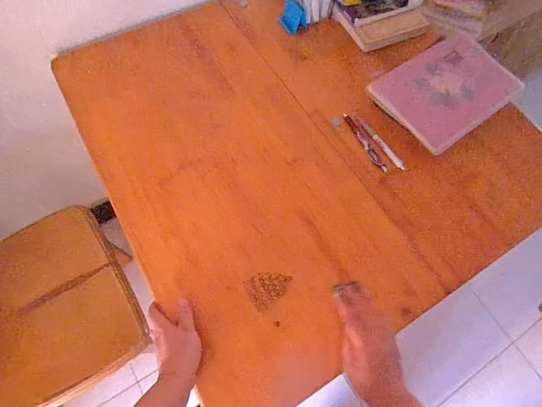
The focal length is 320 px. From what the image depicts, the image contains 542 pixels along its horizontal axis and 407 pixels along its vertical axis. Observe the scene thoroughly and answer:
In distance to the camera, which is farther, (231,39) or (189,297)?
(231,39)

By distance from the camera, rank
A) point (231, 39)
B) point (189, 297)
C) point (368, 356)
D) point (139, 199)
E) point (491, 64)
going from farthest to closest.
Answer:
point (231, 39)
point (491, 64)
point (139, 199)
point (189, 297)
point (368, 356)

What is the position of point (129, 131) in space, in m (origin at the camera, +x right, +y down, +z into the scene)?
(-0.262, -0.134, 0.613)

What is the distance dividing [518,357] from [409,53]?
1.25m

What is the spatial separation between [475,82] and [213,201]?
0.54 m

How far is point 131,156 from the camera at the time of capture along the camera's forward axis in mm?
590

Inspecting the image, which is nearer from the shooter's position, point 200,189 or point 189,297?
point 189,297

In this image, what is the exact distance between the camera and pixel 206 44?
2.335 feet

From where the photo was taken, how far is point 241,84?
0.68 meters

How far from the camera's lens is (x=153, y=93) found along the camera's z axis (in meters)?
0.65

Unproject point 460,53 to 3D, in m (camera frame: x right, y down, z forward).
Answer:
(0.382, -0.302, 0.638)

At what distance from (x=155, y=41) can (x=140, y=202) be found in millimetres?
368

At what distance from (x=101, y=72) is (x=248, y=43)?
30.7 centimetres

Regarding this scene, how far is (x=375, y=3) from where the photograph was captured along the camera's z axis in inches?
27.58

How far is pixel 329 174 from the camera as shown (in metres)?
0.59

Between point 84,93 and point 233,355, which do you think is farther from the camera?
point 84,93

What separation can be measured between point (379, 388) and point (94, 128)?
0.62m

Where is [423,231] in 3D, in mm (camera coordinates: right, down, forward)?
(257, 47, 533)

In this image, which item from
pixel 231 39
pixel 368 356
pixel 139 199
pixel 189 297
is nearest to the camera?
pixel 368 356

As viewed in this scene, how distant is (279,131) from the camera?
62.4 centimetres

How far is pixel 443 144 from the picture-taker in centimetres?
57.1

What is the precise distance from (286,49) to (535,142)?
53.0 centimetres

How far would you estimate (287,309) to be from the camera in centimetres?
48.5
